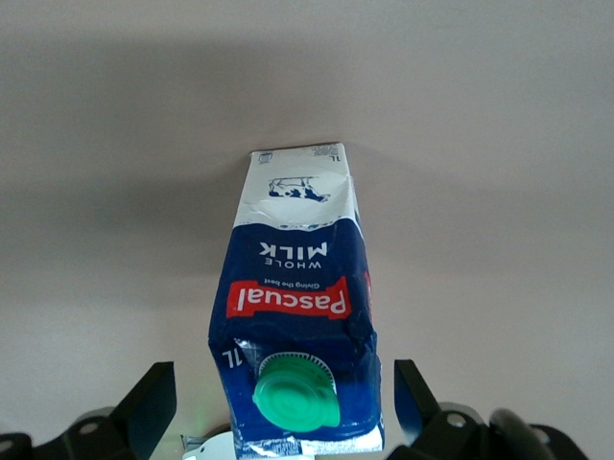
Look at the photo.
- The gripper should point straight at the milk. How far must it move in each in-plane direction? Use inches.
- Right by 0.2 inches and up by 0.9 inches.
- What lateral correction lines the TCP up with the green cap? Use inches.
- Right by 0.2 inches.
